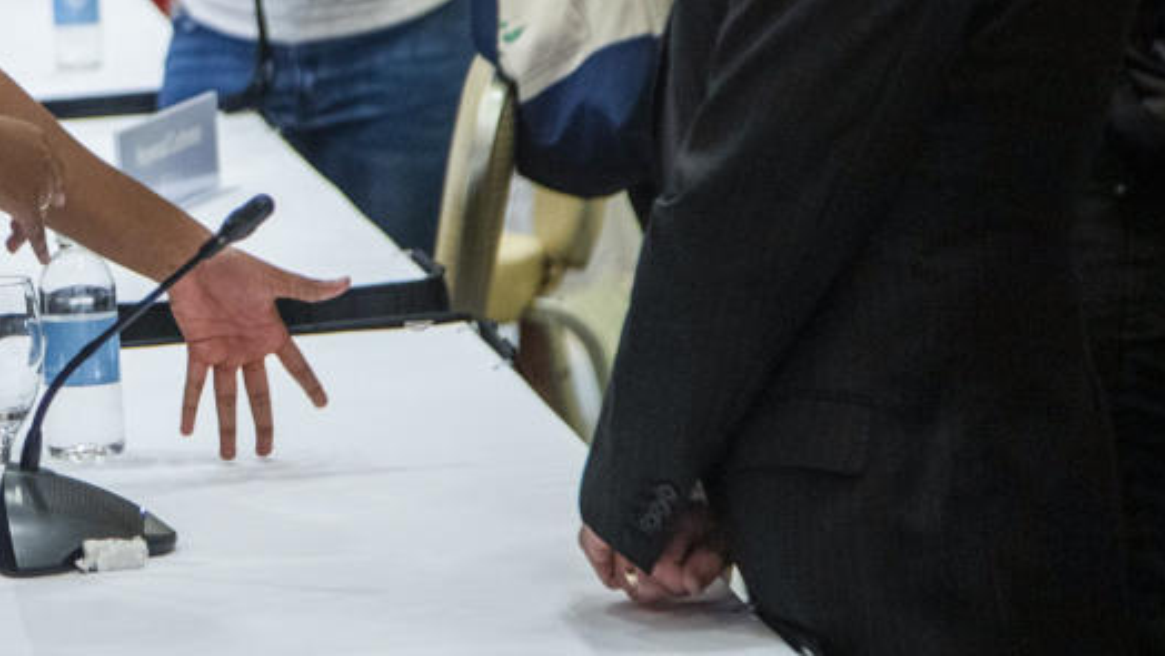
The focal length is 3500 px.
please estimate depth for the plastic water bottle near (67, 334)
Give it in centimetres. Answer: 306.5
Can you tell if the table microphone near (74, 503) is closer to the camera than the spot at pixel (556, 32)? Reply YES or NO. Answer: YES
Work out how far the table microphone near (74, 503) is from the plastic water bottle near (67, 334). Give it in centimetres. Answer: 29.0
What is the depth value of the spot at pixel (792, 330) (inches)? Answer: 105.5
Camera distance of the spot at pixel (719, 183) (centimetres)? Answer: 268.9
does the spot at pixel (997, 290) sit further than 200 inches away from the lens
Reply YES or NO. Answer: NO
